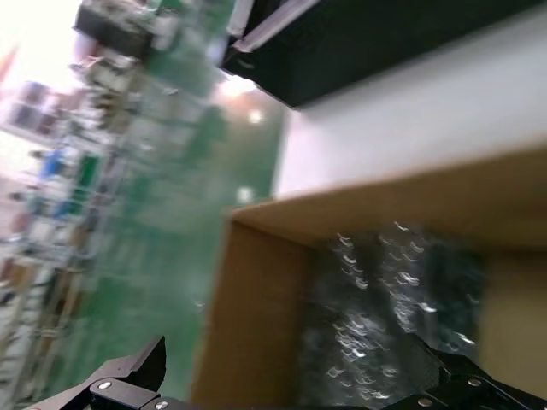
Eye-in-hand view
Q1. Say how far the point at <43, 94> is from the point at <411, 68>. [metres] Round it.
A1. 6.98

Q2. Identify the one closer to the camera: the point at <411, 68> or the point at <198, 275>.
A2. point at <411, 68>

Q3. Could you estimate how far the point at <336, 162> is from the camera, in metres? Round it.
A3. 0.47

